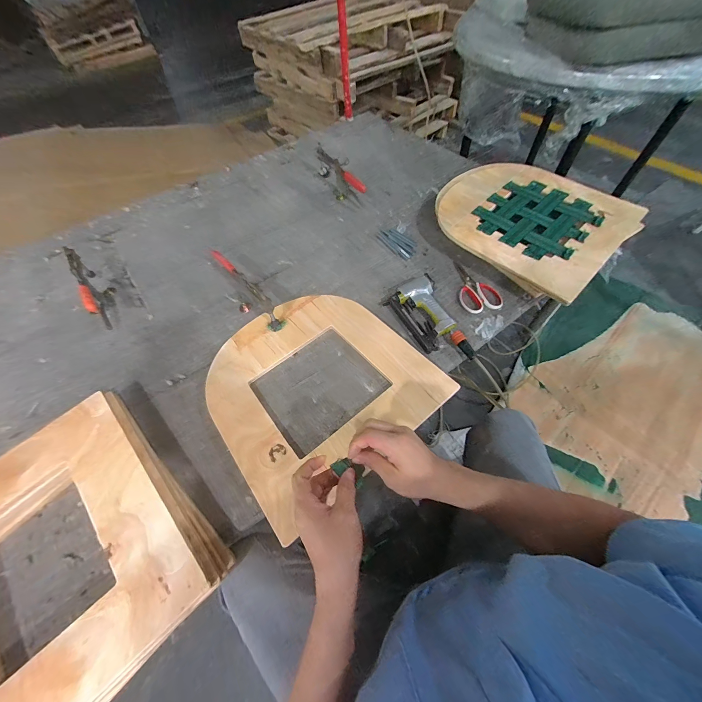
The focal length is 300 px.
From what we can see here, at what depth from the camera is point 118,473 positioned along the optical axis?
0.527 m

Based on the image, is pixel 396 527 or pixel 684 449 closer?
pixel 396 527

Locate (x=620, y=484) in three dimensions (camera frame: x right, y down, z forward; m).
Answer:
(0.870, 0.430, 0.959)

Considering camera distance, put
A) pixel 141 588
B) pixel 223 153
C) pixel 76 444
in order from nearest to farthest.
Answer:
pixel 141 588
pixel 76 444
pixel 223 153

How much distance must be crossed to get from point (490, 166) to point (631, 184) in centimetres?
165.2

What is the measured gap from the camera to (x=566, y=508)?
37.2cm

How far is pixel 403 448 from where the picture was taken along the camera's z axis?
385 millimetres

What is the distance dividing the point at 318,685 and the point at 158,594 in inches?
11.56

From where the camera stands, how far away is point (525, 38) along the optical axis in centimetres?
103.4

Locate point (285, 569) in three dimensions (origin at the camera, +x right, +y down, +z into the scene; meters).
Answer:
(-0.107, 0.360, 0.490)

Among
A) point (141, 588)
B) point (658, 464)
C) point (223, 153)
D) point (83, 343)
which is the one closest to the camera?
point (141, 588)

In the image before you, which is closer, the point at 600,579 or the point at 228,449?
the point at 600,579

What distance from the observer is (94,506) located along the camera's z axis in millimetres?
501

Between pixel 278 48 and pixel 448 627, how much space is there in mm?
2613

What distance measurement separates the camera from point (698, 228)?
4.763 feet

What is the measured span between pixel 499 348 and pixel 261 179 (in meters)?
1.173

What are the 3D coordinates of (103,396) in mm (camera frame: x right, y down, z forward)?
(-510, 94, 613)

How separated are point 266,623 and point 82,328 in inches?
32.63

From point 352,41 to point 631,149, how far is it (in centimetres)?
173.5

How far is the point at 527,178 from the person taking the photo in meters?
0.891

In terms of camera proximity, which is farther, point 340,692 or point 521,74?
point 521,74

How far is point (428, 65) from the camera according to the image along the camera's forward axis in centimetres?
201.6

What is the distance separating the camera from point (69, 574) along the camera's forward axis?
50.4cm
